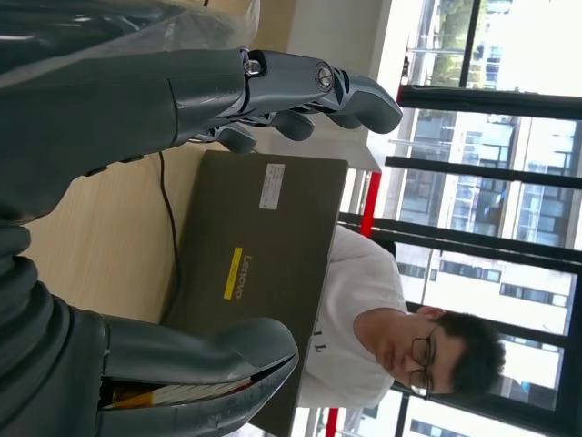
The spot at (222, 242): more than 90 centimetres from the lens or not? Nope
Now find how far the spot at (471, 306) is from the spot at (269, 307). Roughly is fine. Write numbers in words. One hundred eighty-one centimetres
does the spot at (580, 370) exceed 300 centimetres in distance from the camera Nope
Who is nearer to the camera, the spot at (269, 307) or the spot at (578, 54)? The spot at (269, 307)
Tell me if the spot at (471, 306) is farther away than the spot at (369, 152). Yep
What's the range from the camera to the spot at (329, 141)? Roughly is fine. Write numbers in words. Fifty-four centimetres
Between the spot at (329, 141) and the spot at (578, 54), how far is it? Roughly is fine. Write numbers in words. Two hundred eight centimetres
